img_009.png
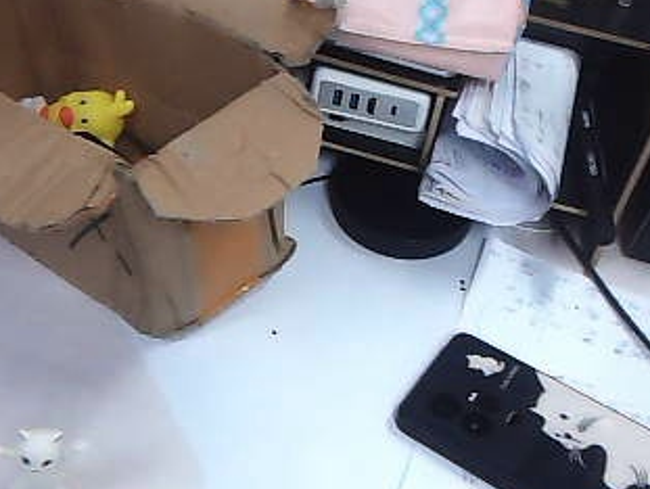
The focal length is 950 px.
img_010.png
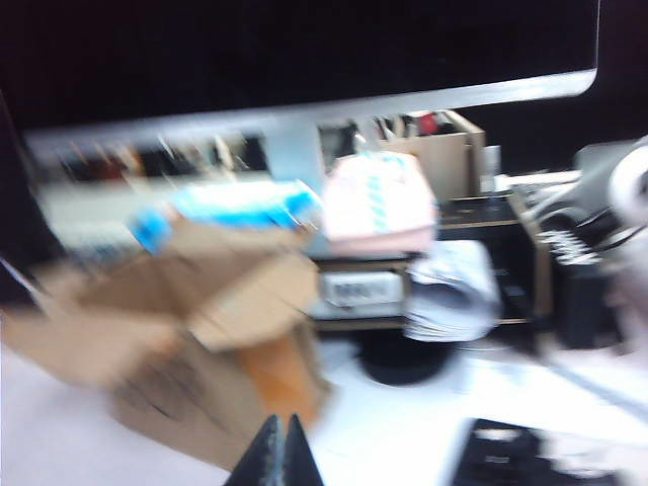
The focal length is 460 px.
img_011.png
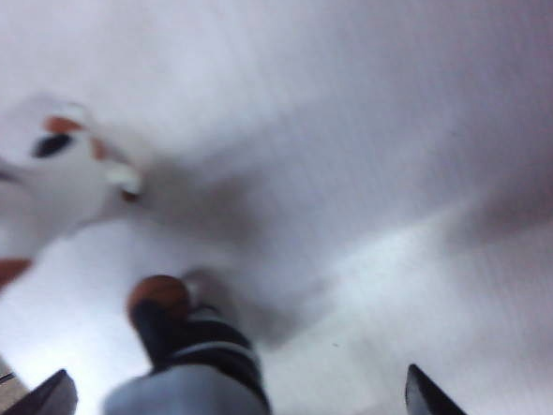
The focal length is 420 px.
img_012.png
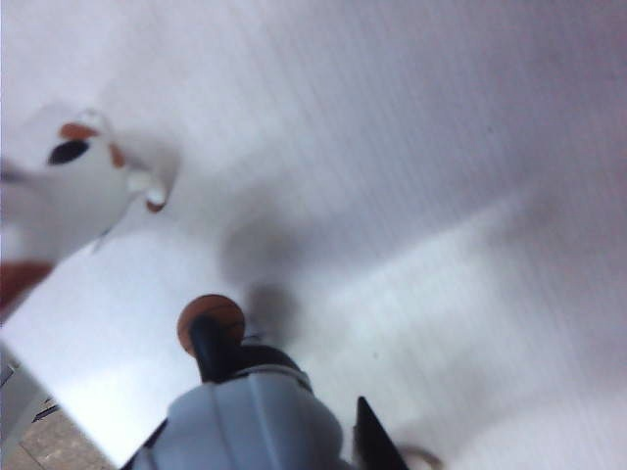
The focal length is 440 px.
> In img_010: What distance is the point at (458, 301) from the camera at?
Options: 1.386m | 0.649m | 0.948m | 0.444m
0.444m
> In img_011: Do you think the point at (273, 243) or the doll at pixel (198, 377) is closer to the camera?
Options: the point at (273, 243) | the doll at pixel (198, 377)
the doll at pixel (198, 377)
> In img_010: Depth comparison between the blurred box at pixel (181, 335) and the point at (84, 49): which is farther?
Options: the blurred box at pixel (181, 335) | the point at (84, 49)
the point at (84, 49)
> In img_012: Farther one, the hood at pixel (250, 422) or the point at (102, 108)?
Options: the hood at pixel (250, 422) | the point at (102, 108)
the point at (102, 108)
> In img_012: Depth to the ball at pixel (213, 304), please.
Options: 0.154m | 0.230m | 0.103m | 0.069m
0.103m
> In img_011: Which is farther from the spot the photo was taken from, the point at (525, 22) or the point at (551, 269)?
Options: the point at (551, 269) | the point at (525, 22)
the point at (551, 269)
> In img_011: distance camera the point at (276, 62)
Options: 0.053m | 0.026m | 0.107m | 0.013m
0.107m
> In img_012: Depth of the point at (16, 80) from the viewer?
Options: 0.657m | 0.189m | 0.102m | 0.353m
0.102m
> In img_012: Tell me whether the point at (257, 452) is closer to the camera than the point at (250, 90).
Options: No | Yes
Yes
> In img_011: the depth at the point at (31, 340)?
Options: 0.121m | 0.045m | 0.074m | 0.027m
0.121m
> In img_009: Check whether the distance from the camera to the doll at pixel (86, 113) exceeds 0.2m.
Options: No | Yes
Yes
